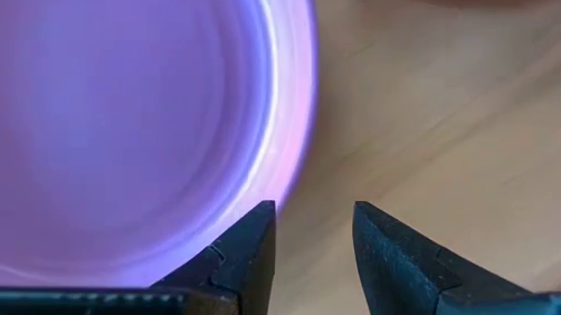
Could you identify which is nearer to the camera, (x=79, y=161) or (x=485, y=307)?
(x=485, y=307)

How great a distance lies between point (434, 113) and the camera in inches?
5.52

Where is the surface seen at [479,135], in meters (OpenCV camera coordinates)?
(0.079, -0.009, 0.141)

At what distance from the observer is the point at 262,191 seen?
141 mm

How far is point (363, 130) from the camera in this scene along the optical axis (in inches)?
5.62

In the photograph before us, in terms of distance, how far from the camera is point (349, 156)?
0.14 m

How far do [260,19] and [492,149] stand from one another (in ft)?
0.34

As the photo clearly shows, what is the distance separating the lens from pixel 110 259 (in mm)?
149

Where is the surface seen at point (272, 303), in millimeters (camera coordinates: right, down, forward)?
(-3, 63, 156)

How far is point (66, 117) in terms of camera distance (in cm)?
14.3

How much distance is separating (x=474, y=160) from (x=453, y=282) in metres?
0.10

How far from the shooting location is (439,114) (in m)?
0.14

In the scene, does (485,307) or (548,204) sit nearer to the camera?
(485,307)

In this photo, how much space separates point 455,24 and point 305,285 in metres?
0.12

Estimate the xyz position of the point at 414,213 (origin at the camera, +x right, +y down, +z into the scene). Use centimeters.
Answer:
(5.5, 2.3, 14.7)

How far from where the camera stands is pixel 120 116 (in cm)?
14.3

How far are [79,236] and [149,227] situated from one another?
0.096 feet

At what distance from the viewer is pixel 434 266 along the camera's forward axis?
0.07m

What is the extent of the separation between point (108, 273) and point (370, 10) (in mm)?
147

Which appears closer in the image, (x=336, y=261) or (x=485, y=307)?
(x=485, y=307)

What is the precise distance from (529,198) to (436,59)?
0.07 meters
